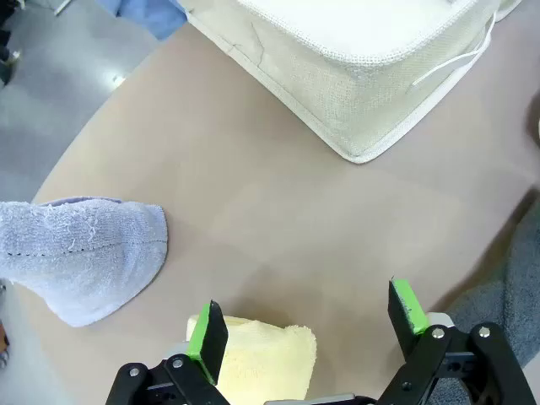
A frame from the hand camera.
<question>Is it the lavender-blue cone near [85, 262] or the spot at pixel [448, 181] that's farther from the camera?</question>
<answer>The spot at pixel [448, 181].</answer>
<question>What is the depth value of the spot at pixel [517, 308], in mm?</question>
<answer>Roughly 140 mm.</answer>
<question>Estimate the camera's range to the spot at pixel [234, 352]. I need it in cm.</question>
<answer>Roughly 17.6 cm.</answer>
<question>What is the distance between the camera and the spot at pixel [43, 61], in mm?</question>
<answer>Roughly 1789 mm.</answer>
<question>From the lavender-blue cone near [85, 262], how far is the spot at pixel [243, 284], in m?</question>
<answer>Roughly 0.131 m.</answer>
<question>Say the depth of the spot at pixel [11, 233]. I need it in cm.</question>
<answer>Roughly 13.4 cm.</answer>
